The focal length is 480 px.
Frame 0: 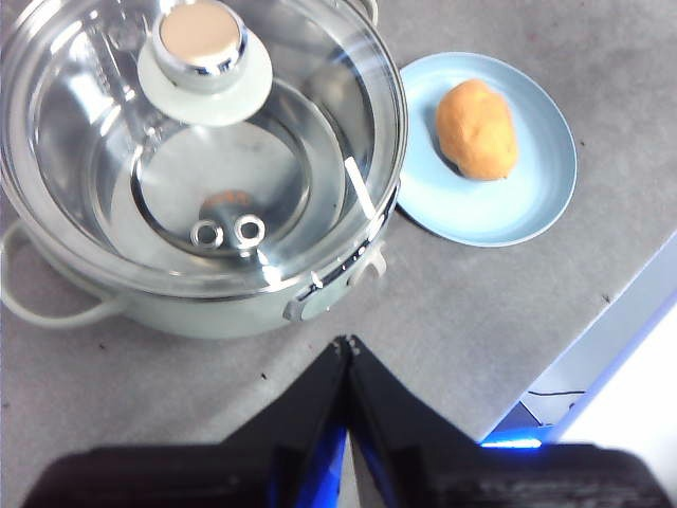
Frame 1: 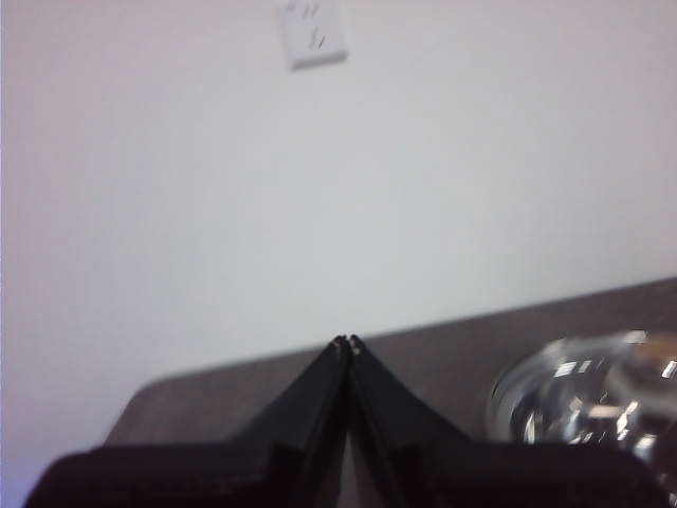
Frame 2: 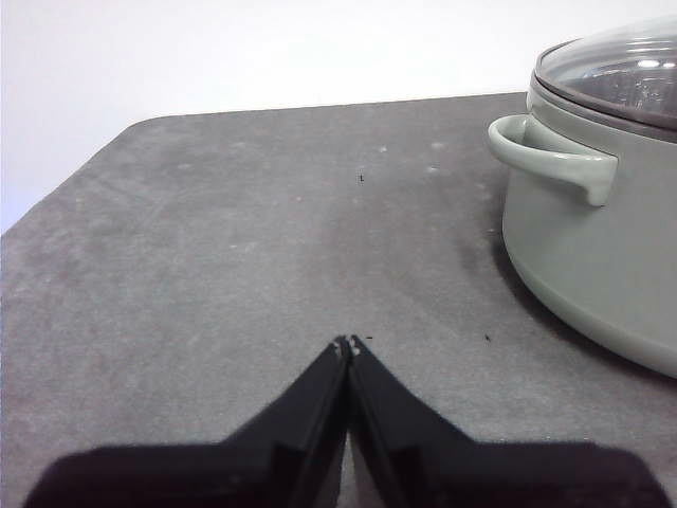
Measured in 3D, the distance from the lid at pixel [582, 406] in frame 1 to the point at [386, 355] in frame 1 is sixteen inches.
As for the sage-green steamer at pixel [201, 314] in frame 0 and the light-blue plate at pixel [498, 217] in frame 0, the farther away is the light-blue plate.
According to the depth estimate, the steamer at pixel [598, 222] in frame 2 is nine inches from the camera.
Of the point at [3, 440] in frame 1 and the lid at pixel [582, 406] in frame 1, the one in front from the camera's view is the lid at pixel [582, 406] in frame 1.
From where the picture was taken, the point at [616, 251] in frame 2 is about nine inches away.
